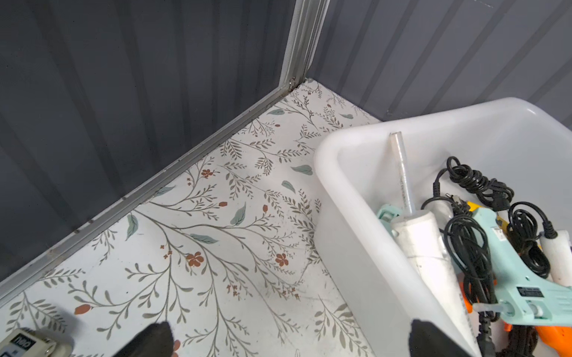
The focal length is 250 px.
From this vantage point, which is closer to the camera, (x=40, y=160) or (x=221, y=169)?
(x=40, y=160)

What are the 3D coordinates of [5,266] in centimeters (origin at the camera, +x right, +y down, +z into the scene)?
(-26.3, 7.8, 23.3)

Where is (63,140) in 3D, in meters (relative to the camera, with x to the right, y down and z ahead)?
(-0.198, -0.031, 0.227)

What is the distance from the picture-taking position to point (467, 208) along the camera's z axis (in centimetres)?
34.7

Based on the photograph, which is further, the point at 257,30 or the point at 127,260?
the point at 257,30

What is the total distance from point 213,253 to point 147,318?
0.08m

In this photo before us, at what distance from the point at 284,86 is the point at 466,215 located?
414mm

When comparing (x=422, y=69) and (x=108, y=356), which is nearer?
(x=108, y=356)

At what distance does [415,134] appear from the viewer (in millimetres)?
266

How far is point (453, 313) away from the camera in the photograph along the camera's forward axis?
206mm

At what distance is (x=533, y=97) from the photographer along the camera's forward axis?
1.278 feet

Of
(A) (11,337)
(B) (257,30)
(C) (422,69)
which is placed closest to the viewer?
(A) (11,337)

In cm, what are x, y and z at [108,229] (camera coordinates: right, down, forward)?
(-17.7, 4.8, 25.0)

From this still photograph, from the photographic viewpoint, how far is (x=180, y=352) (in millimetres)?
204

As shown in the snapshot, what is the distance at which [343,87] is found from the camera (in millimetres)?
542

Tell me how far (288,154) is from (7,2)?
0.933 feet

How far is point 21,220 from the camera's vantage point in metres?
0.23

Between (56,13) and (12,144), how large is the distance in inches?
3.87

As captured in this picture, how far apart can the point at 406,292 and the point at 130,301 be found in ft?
0.73

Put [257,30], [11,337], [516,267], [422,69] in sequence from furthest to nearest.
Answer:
[422,69], [257,30], [516,267], [11,337]

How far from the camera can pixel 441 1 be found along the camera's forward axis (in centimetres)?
38.9

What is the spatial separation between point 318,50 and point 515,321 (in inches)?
19.61

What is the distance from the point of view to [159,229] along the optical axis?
0.863ft
